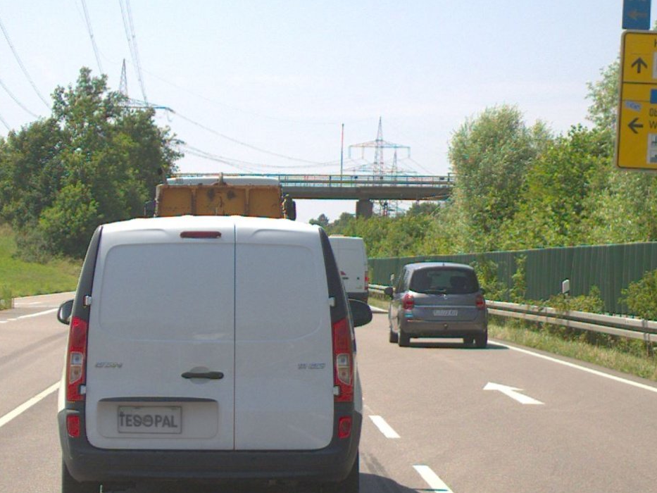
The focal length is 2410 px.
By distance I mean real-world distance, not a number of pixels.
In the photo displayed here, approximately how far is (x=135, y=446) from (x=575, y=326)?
35.1 meters

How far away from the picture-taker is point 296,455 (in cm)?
1341

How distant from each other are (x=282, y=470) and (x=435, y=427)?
9.13 m

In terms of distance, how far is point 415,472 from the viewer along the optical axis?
17.5 metres

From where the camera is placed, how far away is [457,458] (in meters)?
18.9

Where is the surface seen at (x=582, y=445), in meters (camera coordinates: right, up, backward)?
(2.17, -1.69, -20.67)

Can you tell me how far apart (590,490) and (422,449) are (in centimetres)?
347

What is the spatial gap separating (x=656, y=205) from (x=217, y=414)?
134 ft

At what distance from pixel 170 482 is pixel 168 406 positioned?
1.38 ft

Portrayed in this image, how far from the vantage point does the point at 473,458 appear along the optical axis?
1893 cm

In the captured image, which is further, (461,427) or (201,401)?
(461,427)

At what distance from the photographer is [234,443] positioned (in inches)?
526

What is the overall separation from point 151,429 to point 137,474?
26 cm

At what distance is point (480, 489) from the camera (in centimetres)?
1641

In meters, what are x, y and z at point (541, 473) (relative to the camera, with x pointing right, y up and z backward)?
(1.56, -1.65, -17.65)

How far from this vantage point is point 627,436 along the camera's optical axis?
21.7 metres

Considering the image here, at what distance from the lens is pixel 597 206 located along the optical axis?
63264 mm

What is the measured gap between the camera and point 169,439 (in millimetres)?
13263

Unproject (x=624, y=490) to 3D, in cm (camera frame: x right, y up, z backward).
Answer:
(202, -166, -1654)
